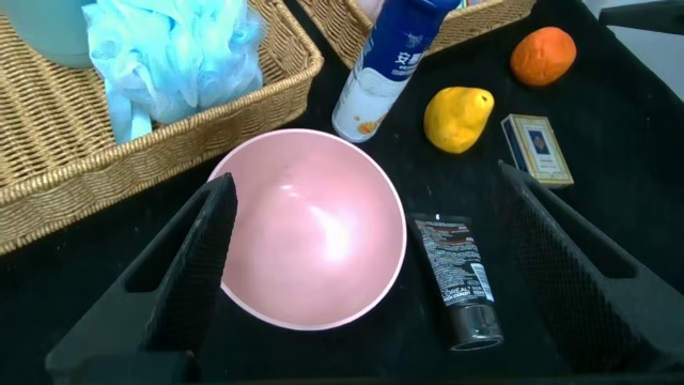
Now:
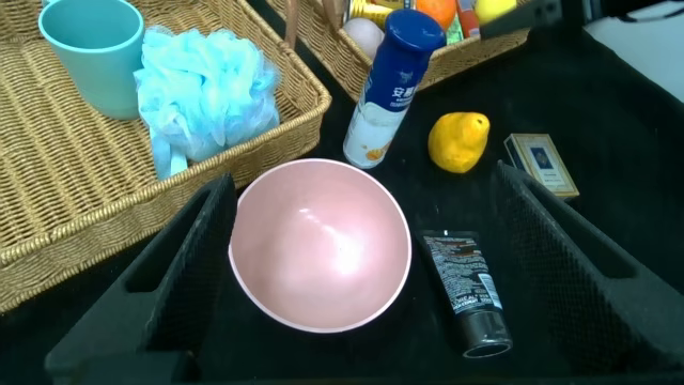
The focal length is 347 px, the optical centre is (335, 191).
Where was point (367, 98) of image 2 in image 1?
[365, 63]
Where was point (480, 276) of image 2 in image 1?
[473, 266]
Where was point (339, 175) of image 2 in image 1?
[329, 150]
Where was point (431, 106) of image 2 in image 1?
[427, 78]
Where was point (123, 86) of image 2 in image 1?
[72, 24]
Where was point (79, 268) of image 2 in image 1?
[16, 244]
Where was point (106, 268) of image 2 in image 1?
[51, 245]
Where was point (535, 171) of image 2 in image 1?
[532, 156]
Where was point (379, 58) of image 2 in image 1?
[385, 15]
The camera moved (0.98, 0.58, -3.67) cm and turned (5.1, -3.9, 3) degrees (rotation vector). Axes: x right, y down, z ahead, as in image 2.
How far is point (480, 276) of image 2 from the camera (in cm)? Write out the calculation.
In image 1: (473, 266)
Lens distortion: small
Corrected for the turn = (473, 266) rotated by (-5.1, 3.9, -3) degrees = (510, 293)
Shift in x = 510 - 480 = 30 px
Pixels from centre = 510 - 335 = 175 px
Depth = (focal length · move right - pixels from centre · move ahead) / shift = (347 · 0.98 - 175 · (-3.67)) / 30 = (340.06 - (-642.25)) / 30 = 982.31 / 30 = 32.7 cm
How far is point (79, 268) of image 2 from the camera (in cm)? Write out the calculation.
In image 1: (16, 244)
Lens distortion: small
Corrected for the turn = (16, 244) rotated by (-5.1, 3.9, -3) degrees = (55, 288)
Shift in x = 55 - 79 = -24 px
Pixels from centre = 55 - 335 = -280 px
Depth = (focal length · move right - pixels from centre · move ahead) / shift = (347 · 0.98 - (-280) · (-3.67)) / (-24) = (340.06 - 1027.6) / (-24) = -687.54 / (-24) = 28.6 cm
